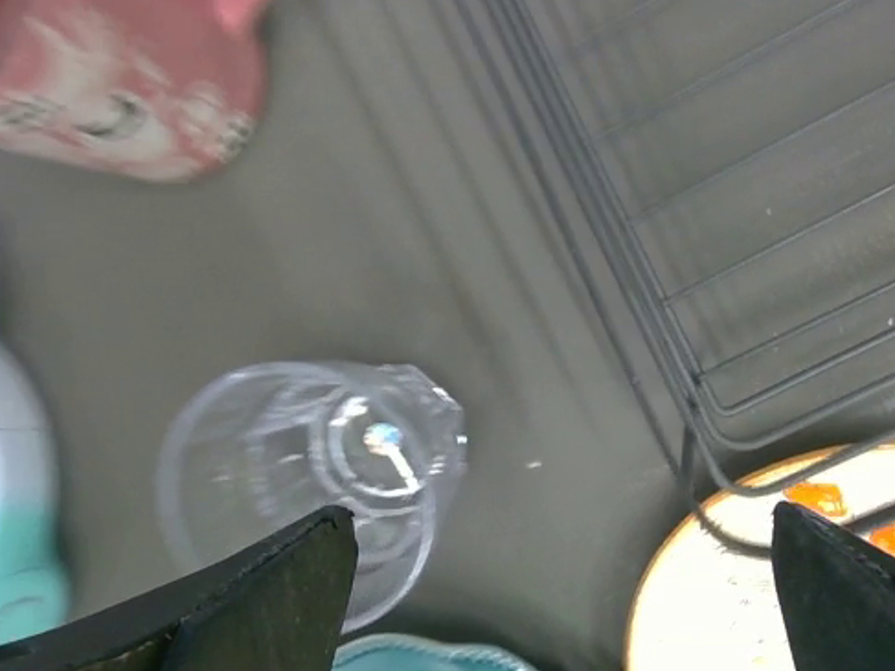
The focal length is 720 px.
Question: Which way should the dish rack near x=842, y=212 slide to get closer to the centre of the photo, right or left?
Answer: left

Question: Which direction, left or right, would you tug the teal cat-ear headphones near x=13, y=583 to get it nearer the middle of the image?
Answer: right

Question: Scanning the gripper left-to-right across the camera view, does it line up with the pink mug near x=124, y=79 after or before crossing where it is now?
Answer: before

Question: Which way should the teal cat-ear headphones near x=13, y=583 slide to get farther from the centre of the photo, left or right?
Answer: left

